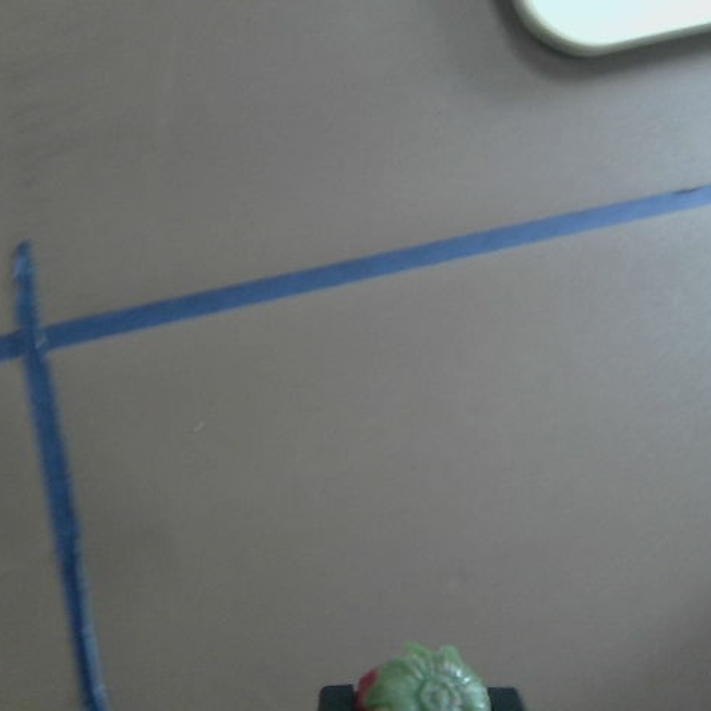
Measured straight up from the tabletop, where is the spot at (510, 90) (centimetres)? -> 0.0
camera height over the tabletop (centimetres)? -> 27.1
